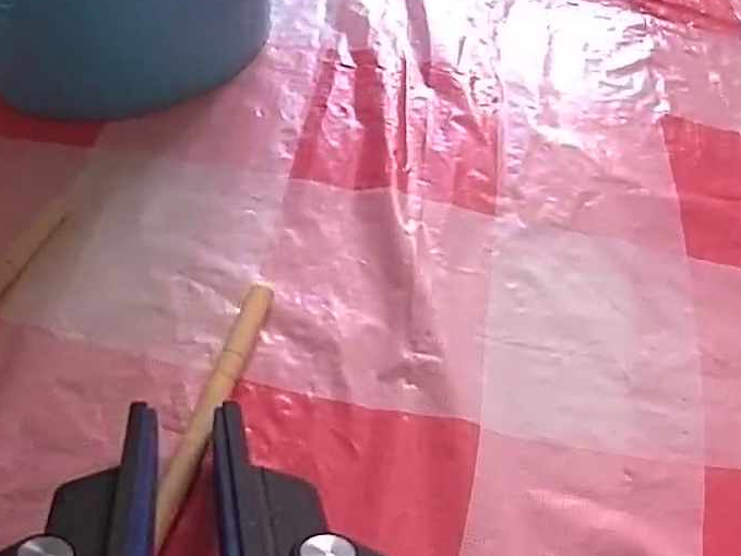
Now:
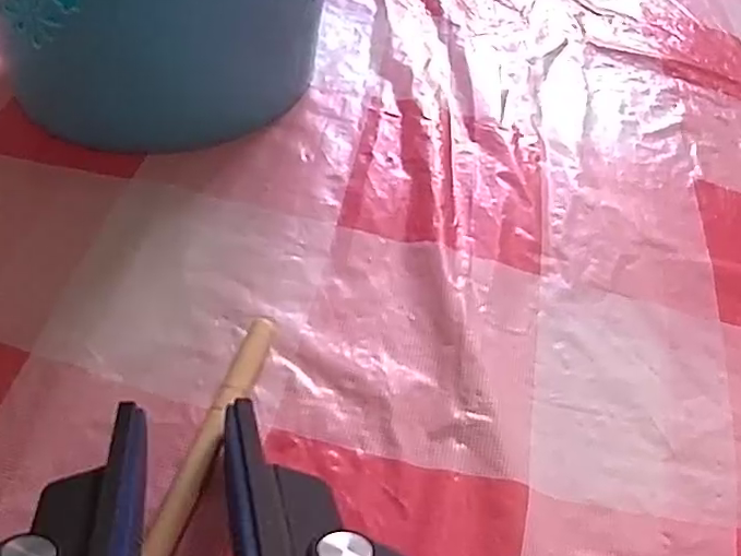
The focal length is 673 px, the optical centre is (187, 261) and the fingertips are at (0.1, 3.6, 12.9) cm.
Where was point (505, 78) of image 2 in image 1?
[464, 22]
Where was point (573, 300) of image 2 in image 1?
[529, 239]
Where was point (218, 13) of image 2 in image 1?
out of view
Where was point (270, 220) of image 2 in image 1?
[225, 176]
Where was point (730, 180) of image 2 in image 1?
[699, 114]
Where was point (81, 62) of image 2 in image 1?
[34, 40]
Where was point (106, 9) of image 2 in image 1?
out of view
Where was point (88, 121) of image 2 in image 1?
[49, 95]
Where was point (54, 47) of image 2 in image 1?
[7, 27]
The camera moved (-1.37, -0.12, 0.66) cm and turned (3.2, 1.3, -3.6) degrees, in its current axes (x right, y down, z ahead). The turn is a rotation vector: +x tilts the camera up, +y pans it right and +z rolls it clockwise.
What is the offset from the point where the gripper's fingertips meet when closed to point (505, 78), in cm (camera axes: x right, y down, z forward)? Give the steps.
Same point in image 1: (464, 22)
Lens distortion: too large to triangulate
Estimated depth ≈ 19.7 cm
Right of the camera ≈ 10.4 cm
Down from the camera ≈ -6.0 cm
Offset = (right, down, depth) - fingertips = (10.4, -6.0, 19.7) - (0.1, 3.6, 12.9) = (10.3, -9.6, 6.8) cm
Is that point where the fingertips would close? no
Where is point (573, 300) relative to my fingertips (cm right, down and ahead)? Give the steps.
Same point in image 1: (529, 239)
Lens distortion: too large to triangulate
Estimated depth ≈ 14.2 cm
Right of the camera ≈ 9.3 cm
Down from the camera ≈ 0.9 cm
Offset = (right, down, depth) - fingertips = (9.3, 0.9, 14.2) - (0.1, 3.6, 12.9) = (9.2, -2.7, 1.3) cm
Is that point where the fingertips would close? no
